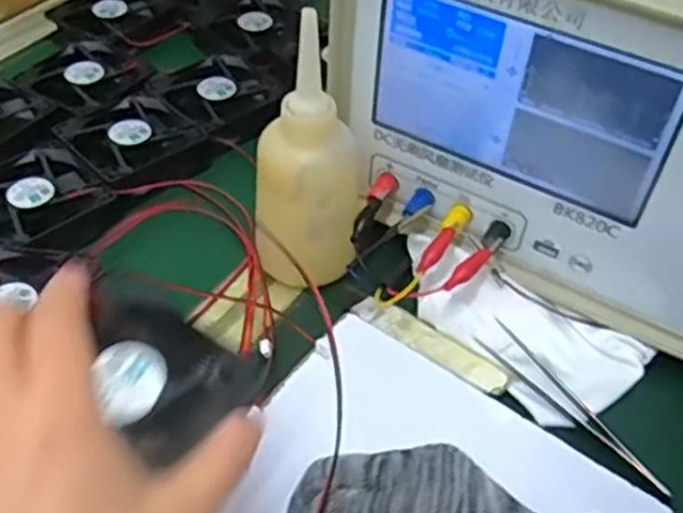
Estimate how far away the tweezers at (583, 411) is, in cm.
39.8
